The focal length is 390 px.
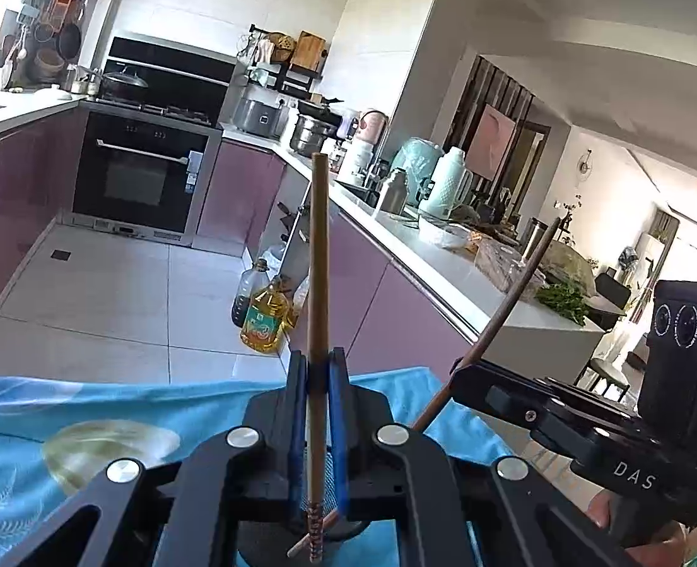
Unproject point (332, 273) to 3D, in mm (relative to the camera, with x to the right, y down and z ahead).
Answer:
(-59, -38, 1409)

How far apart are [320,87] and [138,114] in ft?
4.46

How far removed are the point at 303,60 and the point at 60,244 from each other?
209.7cm

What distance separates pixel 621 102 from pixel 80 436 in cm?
424.0

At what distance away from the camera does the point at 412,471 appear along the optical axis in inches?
2.85

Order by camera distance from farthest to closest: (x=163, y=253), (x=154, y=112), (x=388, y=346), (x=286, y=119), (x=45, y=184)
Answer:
(x=286, y=119)
(x=163, y=253)
(x=154, y=112)
(x=45, y=184)
(x=388, y=346)

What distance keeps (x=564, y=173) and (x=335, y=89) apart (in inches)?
137.02

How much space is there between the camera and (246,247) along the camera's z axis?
253.0cm

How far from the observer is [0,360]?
0.97 m

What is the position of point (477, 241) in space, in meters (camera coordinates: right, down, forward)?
(0.426, -0.134, 1.231)

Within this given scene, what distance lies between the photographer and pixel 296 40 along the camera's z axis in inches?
96.43

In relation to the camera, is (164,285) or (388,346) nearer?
(388,346)

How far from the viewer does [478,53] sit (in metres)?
3.01

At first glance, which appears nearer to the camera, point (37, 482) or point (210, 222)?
point (37, 482)

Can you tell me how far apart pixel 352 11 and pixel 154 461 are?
2929 mm

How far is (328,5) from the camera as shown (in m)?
2.40

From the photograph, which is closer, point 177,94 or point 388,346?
point 388,346

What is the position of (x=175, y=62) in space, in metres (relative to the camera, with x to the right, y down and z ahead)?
(-1.138, -1.478, 2.104)

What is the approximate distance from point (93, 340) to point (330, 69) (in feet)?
7.67

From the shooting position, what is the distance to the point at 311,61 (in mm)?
2546

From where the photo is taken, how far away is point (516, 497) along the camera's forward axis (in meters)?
0.06

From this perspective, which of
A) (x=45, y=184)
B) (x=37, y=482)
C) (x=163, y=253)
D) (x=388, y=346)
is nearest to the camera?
(x=37, y=482)

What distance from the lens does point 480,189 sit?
388.3 cm
